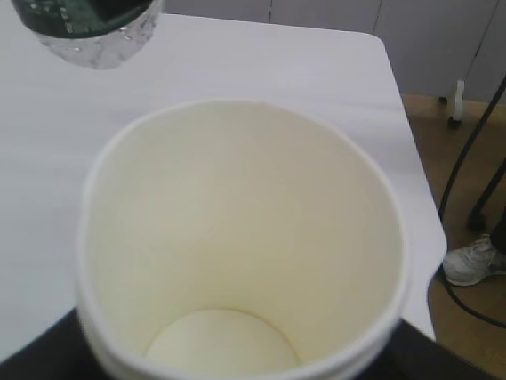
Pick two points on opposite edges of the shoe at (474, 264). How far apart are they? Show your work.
True span ≈ 10.0 cm
Opposite edges: (468, 247), (480, 280)
Apparent span = √((480 − 468)² + (280 − 247)²) = 35 px
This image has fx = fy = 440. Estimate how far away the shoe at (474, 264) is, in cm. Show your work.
Depth = focal length × true span ÷ apparent span = 440 × 10.0 ÷ 35 = 125.7 cm
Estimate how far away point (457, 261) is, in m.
1.298
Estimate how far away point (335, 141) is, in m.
0.102
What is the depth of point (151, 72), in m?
0.486
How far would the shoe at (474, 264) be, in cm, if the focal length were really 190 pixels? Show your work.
Depth = focal length × true span ÷ apparent span = 190 × 10.0 ÷ 35 = 54.3 cm
